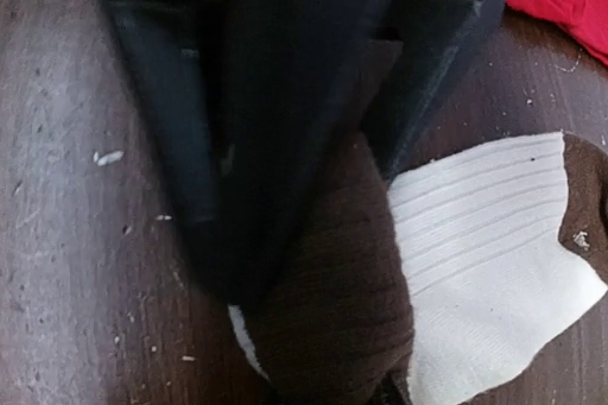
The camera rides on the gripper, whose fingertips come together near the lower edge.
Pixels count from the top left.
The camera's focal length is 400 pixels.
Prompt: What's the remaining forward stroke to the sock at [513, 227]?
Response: 5.2 centimeters

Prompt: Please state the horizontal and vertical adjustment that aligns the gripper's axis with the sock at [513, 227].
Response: 6.5 centimeters right / 1.6 centimeters up

